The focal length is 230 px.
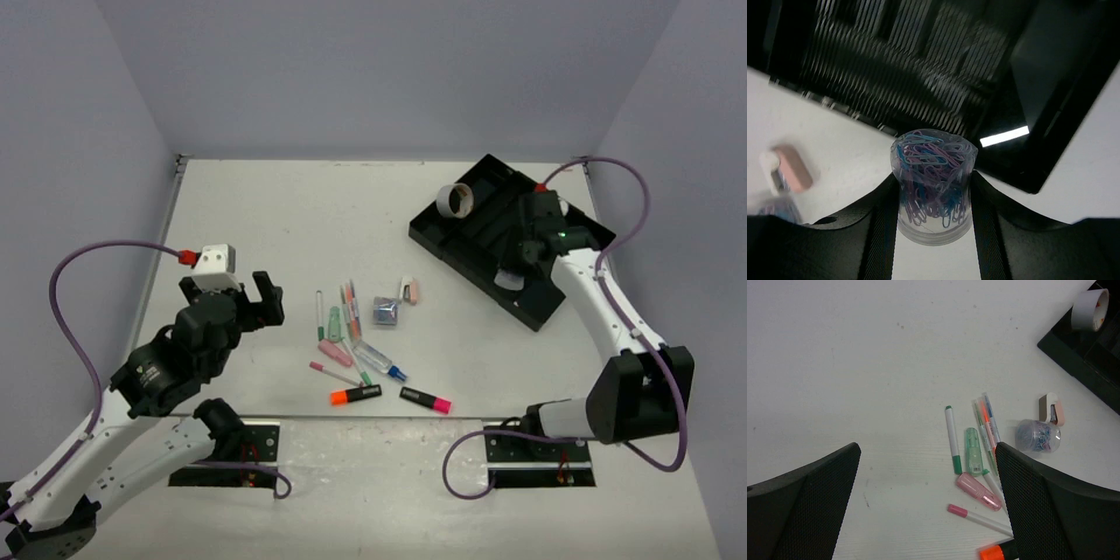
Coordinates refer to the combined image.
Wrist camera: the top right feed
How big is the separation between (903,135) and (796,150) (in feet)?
0.690

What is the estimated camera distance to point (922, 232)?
138 millimetres

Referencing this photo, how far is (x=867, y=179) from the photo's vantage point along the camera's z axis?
0.301 metres

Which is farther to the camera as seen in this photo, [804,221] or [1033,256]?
[804,221]

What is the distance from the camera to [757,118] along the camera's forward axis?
0.948ft

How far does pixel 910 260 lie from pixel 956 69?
0.272m

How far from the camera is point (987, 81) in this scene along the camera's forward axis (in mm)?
250

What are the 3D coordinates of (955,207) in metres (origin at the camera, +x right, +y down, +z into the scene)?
(0.011, 0.038, 0.137)

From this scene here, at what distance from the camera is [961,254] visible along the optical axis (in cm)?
32.3

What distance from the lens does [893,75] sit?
256 millimetres

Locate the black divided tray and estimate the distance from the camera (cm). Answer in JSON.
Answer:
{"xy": [922, 64], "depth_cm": 25.0}

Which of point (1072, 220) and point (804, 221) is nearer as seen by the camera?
point (1072, 220)

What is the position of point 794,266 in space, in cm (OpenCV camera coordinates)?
(-2.6, 2.2, 4.1)

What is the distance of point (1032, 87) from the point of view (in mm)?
248

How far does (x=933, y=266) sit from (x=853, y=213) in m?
0.295

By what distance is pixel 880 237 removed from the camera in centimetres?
8.6

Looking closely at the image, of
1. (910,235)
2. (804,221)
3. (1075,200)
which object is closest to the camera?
(910,235)

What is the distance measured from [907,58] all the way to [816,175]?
197 mm
